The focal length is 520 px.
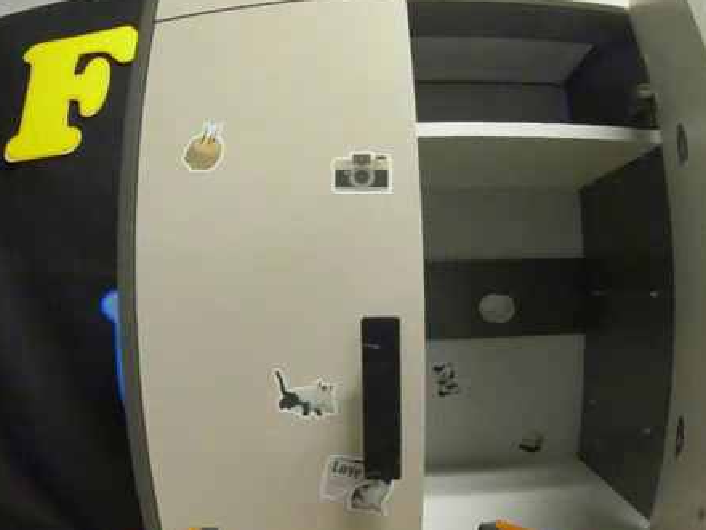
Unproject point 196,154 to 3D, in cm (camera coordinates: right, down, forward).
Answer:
(-13.9, -11.4, 43.4)

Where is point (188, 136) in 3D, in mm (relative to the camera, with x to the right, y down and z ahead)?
(-149, -134, 436)

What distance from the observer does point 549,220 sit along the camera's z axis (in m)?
0.697

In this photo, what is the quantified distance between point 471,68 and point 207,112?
382 mm

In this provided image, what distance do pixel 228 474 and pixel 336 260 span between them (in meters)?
0.238

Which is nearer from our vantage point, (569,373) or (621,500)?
(621,500)

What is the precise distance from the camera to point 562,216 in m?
0.696

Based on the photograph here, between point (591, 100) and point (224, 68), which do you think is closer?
point (224, 68)

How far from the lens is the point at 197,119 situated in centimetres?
43.7

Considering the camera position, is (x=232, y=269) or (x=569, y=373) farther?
(x=569, y=373)

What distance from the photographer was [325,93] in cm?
43.1

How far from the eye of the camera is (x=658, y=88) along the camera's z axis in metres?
0.382

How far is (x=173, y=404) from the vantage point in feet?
1.378

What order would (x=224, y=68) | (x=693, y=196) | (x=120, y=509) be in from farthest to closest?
1. (x=120, y=509)
2. (x=224, y=68)
3. (x=693, y=196)

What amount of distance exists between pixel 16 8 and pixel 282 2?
0.927 m

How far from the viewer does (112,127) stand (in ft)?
2.773

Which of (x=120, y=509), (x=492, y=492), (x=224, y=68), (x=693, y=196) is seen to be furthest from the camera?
(x=120, y=509)

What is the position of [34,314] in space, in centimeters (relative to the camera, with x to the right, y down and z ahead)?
(-59.5, 9.8, 82.2)

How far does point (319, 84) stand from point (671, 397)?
17.79 inches

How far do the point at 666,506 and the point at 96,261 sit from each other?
36.23 inches

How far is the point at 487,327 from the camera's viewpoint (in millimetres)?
693

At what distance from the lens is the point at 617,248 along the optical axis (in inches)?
21.97

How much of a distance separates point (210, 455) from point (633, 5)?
0.633 meters
